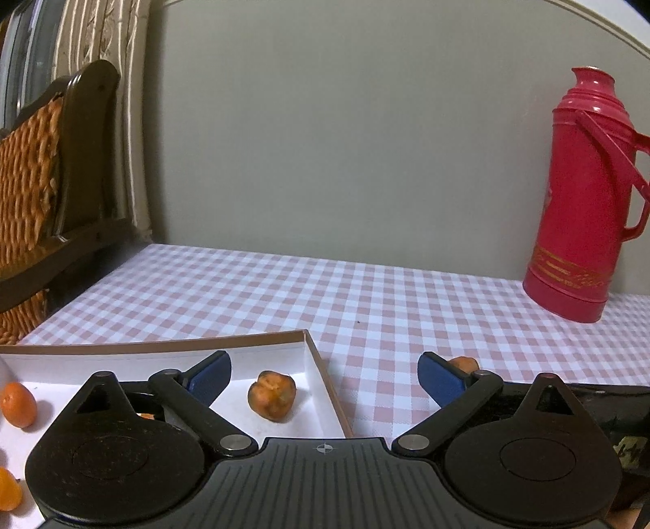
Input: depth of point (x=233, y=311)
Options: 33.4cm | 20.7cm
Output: 33.4cm
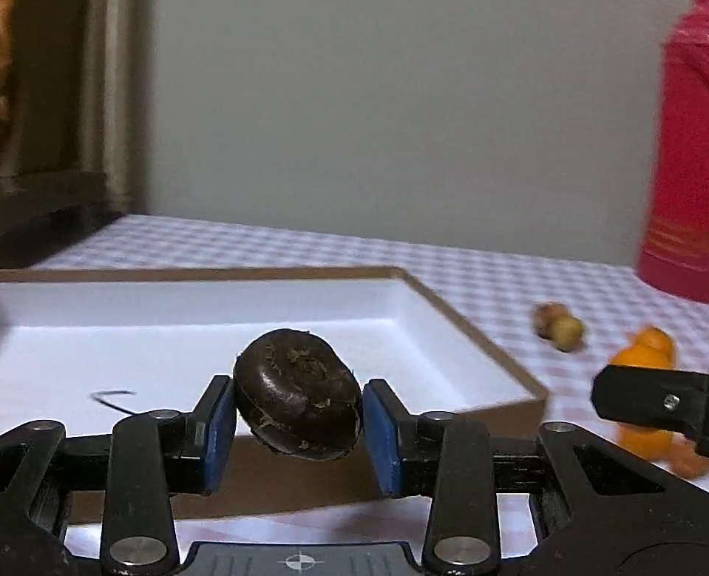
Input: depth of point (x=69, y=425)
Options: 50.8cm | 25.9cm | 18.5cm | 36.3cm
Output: 25.9cm
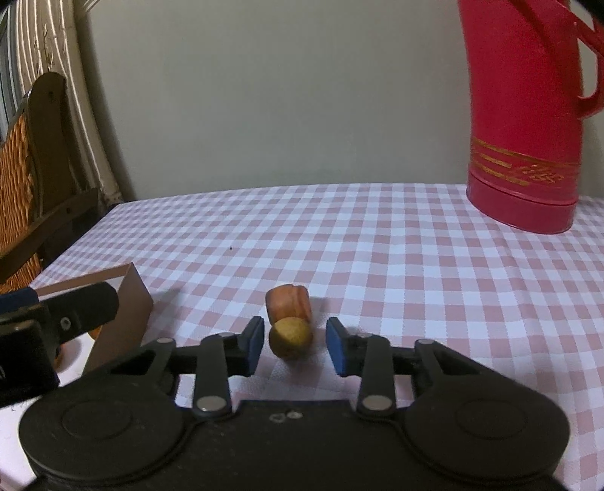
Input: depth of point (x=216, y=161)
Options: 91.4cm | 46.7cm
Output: 46.7cm
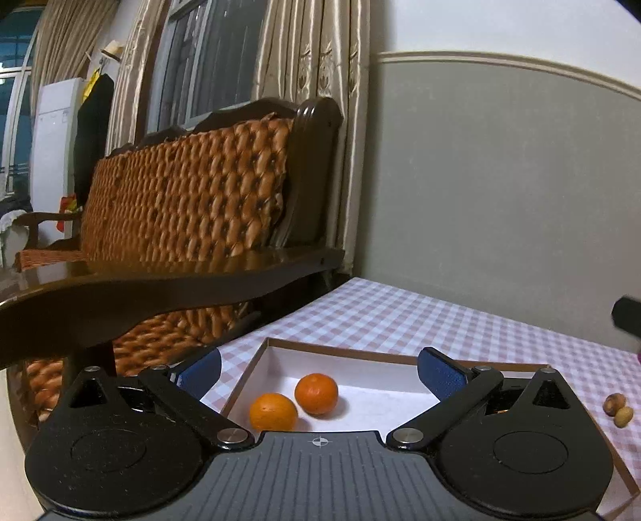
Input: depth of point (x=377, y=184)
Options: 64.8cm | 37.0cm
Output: 64.8cm
